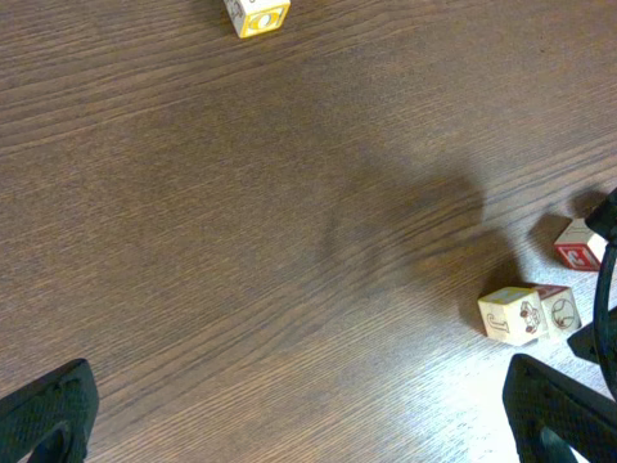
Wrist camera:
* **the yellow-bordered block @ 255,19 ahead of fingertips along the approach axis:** 21.6 cm
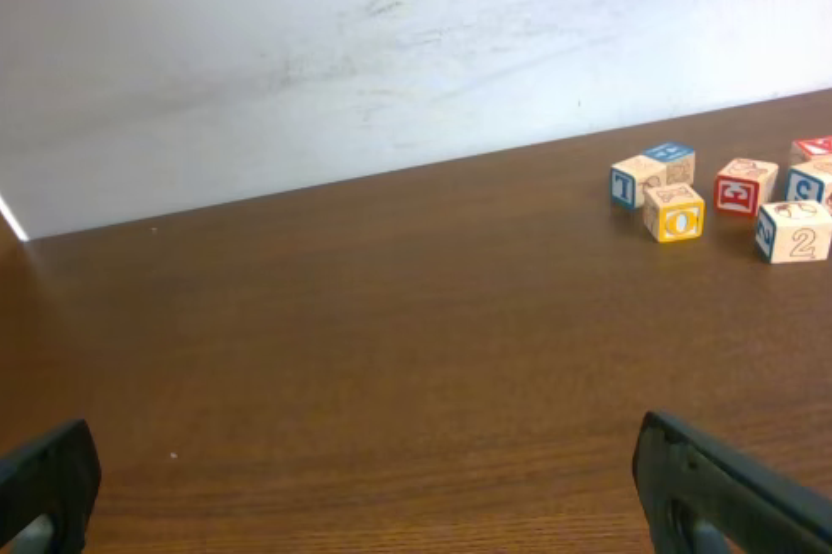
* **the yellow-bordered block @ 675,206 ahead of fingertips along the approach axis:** 28.5 cm
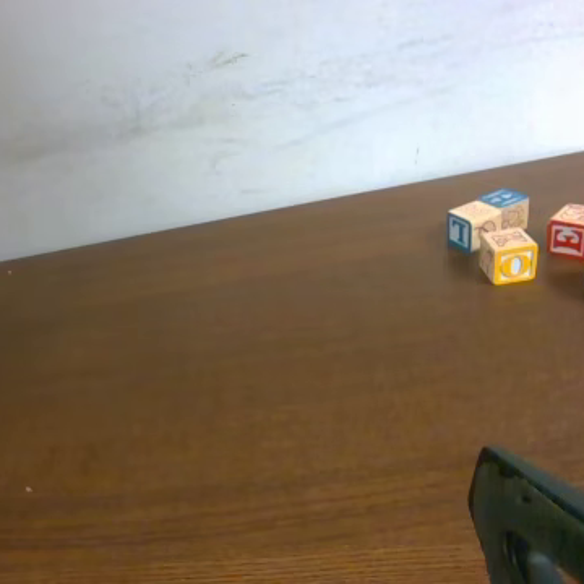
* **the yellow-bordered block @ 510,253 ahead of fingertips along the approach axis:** 28.5 cm
